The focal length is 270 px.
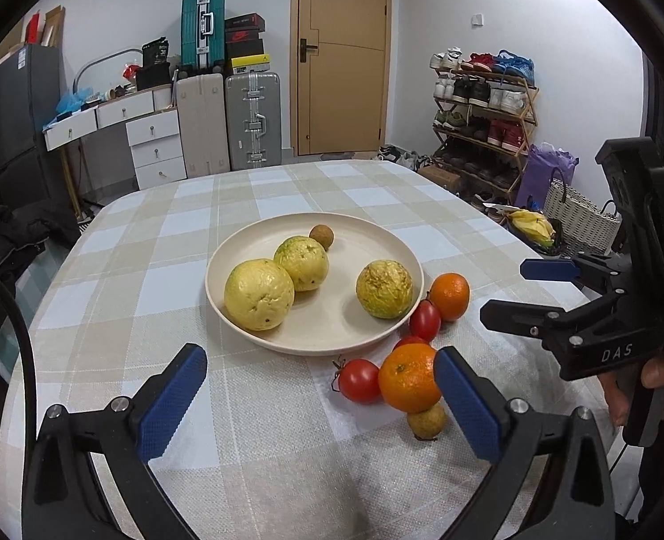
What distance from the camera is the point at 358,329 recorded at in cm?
23.9

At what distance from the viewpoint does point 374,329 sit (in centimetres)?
23.6

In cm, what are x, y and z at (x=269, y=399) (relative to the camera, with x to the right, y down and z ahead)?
(-4.6, 9.9, 18.7)

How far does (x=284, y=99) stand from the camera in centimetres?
203.8

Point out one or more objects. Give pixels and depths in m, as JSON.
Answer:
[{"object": "fruit plate", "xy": [326, 334], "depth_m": 0.235}, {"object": "counter", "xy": [148, 272], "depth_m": 0.296}]

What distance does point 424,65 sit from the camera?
183.4 cm

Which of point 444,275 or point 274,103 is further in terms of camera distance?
point 274,103

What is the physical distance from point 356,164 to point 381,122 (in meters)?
2.227

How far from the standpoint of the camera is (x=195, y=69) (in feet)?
4.187

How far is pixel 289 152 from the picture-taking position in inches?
93.11

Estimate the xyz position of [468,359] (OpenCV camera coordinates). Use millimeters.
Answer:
(118, 77, 207)

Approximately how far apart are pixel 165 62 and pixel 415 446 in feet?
7.240

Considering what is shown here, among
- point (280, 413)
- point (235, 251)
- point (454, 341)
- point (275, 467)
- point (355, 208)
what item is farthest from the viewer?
point (355, 208)

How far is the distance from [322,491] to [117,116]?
2.191 metres

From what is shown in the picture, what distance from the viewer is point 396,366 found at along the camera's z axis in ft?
0.533

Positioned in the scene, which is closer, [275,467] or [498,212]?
[275,467]

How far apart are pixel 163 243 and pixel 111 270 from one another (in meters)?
0.093

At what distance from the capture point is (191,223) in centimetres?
40.0
